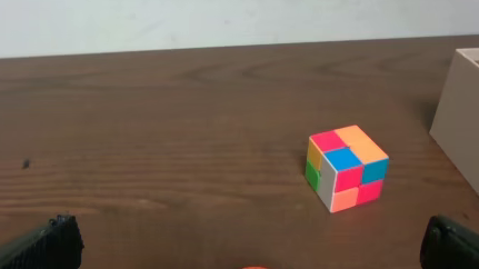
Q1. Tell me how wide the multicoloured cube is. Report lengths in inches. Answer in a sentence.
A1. A grasp on the multicoloured cube requires a jaw opening of about 2.9 in.

